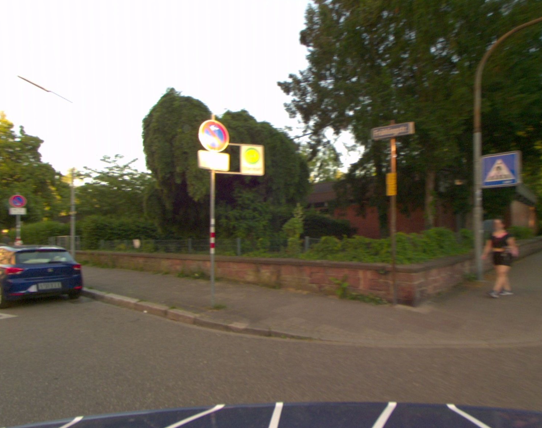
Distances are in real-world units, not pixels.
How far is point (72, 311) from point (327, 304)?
6.10 meters

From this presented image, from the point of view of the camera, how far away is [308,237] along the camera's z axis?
59.5ft

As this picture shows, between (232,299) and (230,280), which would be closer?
(232,299)

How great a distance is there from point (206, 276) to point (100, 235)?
10014mm

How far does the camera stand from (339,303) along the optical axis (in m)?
6.86

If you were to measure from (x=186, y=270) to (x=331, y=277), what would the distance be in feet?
17.9

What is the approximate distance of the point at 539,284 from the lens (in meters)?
8.58

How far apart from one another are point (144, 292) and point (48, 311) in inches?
85.7

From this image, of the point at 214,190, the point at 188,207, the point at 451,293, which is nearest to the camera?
the point at 451,293

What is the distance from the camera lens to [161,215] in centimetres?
1184

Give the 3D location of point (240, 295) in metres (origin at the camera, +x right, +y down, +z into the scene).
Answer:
(-0.74, 2.02, 8.18)

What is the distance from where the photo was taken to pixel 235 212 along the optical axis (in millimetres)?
11836

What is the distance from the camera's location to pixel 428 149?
11.8m

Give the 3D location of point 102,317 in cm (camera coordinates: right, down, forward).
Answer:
(-368, 227, 731)

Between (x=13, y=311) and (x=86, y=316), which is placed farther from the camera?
(x=13, y=311)

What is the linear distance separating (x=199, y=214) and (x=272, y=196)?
369 cm

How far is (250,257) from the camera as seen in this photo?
31.3ft

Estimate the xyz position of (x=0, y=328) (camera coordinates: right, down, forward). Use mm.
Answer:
(-5223, 2221, 6472)

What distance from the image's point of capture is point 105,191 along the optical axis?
62.8ft

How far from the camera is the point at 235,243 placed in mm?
11471

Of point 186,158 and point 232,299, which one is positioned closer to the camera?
point 232,299

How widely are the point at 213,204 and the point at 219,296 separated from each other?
6.74 metres

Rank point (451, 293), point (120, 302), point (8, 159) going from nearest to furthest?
point (451, 293)
point (120, 302)
point (8, 159)
